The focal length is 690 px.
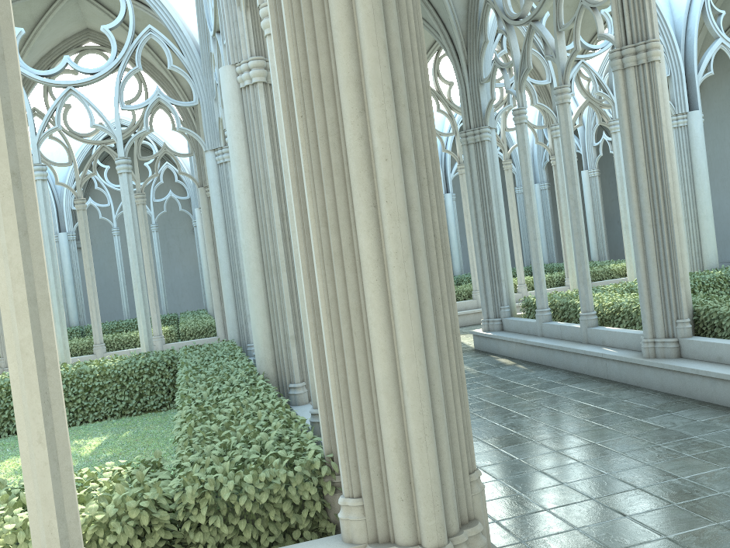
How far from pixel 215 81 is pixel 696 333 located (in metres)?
7.68

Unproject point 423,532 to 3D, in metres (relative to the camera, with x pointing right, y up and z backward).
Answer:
(0.27, -1.20, -3.19)

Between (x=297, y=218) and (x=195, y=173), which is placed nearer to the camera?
(x=297, y=218)

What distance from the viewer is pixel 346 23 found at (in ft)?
10.5

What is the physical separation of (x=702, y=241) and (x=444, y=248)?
12078mm

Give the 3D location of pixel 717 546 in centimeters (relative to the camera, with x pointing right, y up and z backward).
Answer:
(210, -162, -411)

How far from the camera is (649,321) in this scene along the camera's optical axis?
8.27 metres

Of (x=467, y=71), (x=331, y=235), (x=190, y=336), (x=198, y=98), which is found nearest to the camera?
(x=331, y=235)

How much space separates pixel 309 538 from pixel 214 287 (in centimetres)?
1270

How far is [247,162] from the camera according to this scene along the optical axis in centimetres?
697

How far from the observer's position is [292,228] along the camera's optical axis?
18.1 ft

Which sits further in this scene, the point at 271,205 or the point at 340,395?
the point at 271,205

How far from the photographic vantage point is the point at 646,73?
8047mm

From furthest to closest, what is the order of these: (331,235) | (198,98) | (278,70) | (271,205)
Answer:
(198,98), (271,205), (278,70), (331,235)

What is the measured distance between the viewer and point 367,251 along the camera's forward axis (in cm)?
322

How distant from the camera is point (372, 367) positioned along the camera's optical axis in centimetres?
327

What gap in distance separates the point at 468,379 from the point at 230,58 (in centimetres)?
576

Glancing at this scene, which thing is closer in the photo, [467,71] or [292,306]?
[292,306]

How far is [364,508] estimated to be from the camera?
3332 mm

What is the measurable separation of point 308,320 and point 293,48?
55.4 inches

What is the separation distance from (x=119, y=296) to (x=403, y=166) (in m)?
26.2

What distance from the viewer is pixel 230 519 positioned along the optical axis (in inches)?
142

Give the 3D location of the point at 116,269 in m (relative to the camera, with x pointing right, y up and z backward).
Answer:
(-9.91, 0.17, -27.39)
